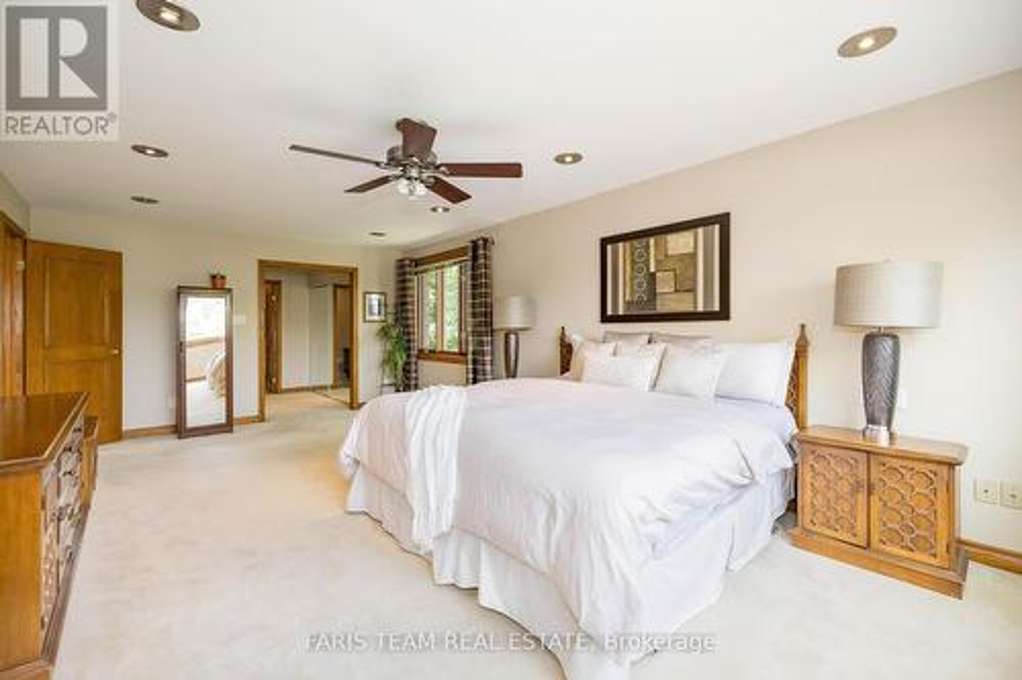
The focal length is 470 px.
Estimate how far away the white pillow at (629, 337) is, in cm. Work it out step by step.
Edges: (602, 336), (650, 338)
Physical size ≈ 39.8 cm
Apparent size = √((650 - 602)² + (338 - 336)²) = 48 px
Depth = focal length × physical size / apparent size = 470 × 39.8 / 48 = 389.7 cm
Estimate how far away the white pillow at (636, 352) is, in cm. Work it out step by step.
Edges: (613, 352), (664, 352)
Physical size ≈ 37.8 cm
Apparent size = 664 - 613 = 51 px
Depth = focal length × physical size / apparent size = 470 × 37.8 / 51 = 348.4 cm
